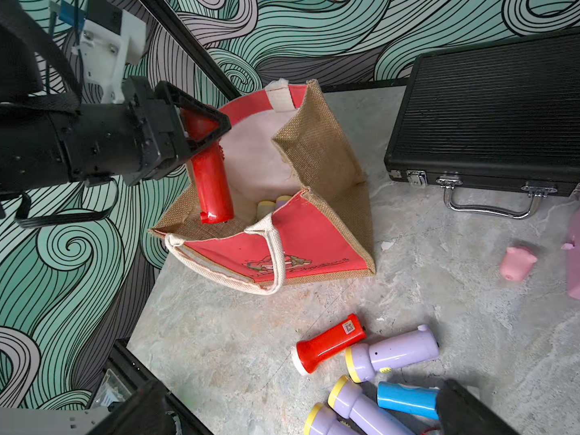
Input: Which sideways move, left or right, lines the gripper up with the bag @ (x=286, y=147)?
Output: left
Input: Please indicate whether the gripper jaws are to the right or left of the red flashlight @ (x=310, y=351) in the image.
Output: left
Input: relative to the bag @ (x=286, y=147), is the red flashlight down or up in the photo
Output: down
